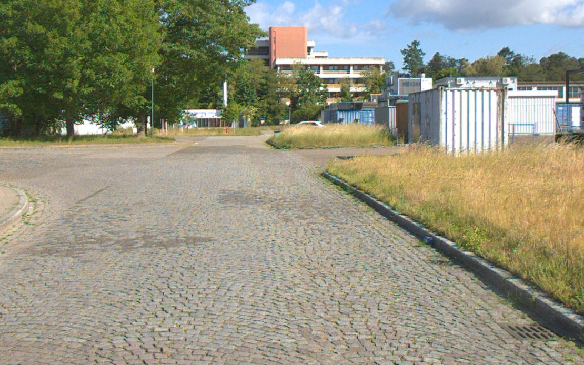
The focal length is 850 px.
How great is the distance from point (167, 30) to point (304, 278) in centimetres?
6054

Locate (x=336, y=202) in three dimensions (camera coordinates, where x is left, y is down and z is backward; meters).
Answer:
(-0.87, 0.38, -16.89)

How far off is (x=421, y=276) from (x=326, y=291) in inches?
56.5

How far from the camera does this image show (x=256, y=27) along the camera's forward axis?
67.5 m

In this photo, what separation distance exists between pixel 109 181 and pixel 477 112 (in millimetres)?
14029

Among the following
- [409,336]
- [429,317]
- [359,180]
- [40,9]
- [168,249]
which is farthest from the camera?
[40,9]

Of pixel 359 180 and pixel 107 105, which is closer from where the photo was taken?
pixel 359 180

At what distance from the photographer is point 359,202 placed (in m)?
16.8

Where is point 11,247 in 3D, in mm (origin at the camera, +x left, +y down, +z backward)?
(3606, 801, -10841)

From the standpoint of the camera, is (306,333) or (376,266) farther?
(376,266)

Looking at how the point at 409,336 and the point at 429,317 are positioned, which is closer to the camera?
the point at 409,336

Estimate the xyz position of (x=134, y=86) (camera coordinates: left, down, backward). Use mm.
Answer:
(10093, -5864, -53974)

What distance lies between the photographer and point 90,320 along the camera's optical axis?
21.9 feet

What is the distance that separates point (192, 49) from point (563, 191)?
54.0 metres

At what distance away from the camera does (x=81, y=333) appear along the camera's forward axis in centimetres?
634

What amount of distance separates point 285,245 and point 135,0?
1867 inches

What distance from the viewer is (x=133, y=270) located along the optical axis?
8767 mm

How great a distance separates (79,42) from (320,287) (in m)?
44.0

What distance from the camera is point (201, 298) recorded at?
7409 millimetres

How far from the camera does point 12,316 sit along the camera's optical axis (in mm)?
6847

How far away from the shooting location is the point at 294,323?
22.1ft

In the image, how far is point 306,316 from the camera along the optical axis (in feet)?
22.7

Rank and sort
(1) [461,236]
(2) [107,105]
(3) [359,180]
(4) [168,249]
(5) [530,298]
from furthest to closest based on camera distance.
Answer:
(2) [107,105] > (3) [359,180] > (1) [461,236] > (4) [168,249] > (5) [530,298]
